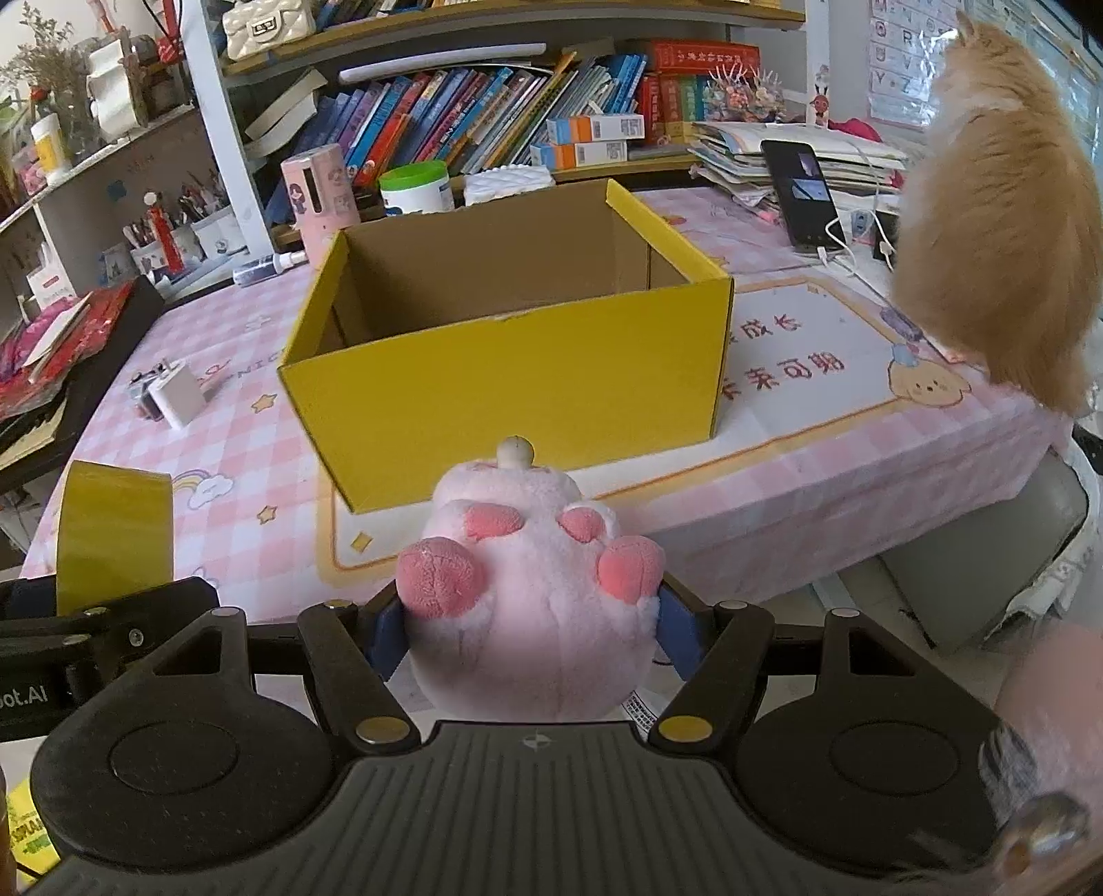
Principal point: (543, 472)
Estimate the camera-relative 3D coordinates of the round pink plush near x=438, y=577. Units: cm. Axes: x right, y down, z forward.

-2.0, 2.5, 10.7

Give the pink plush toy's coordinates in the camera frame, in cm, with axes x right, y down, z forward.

0.0, 3.2, 11.0

